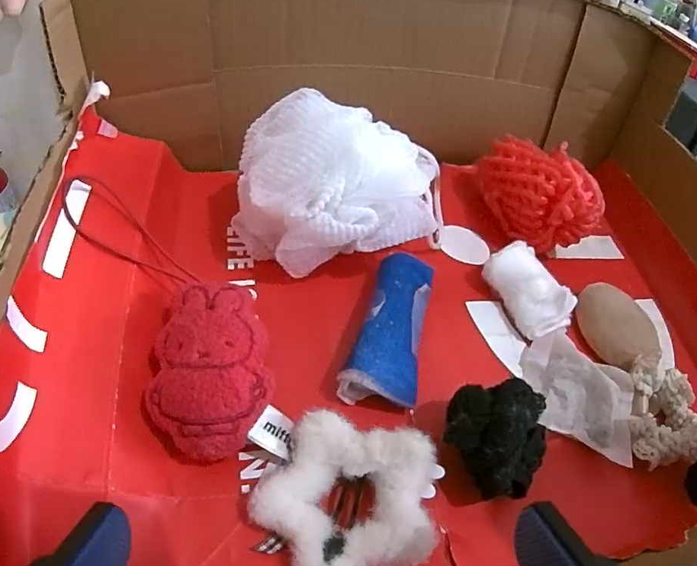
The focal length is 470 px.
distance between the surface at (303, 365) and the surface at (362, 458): 54 millimeters
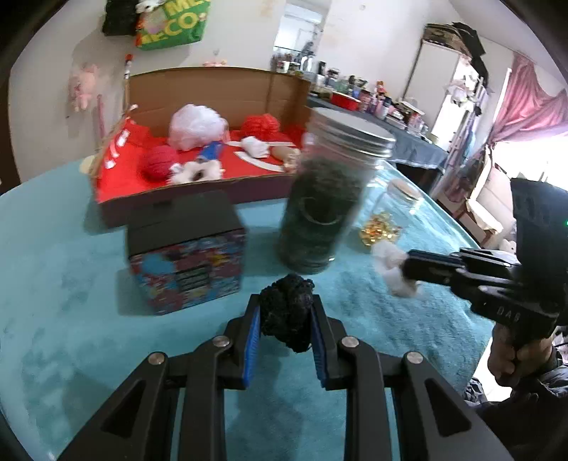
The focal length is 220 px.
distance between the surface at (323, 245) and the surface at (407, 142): 1177 millimeters
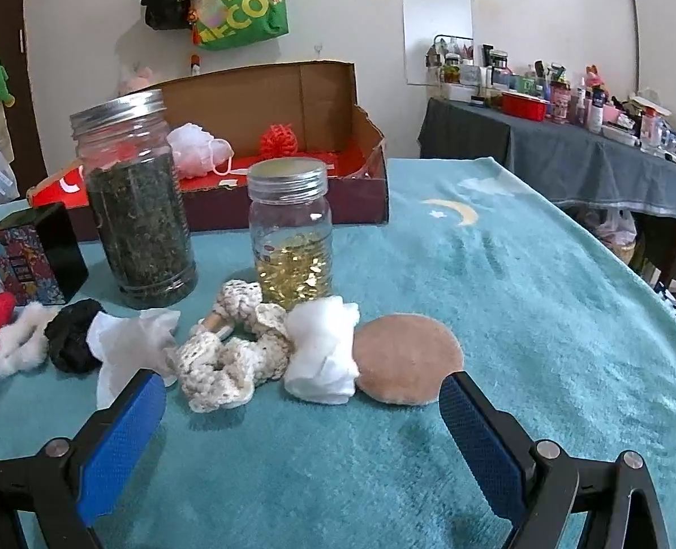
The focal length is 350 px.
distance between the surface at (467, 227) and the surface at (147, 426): 276 millimeters
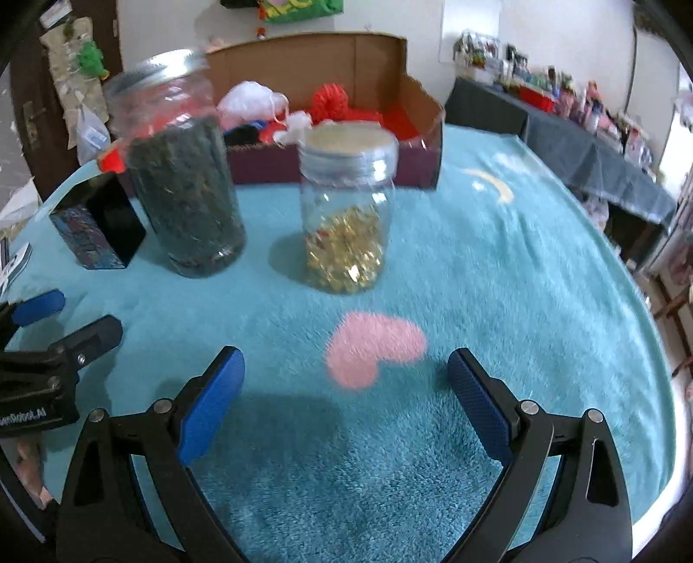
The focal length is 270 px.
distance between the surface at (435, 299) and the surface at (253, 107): 330 millimeters
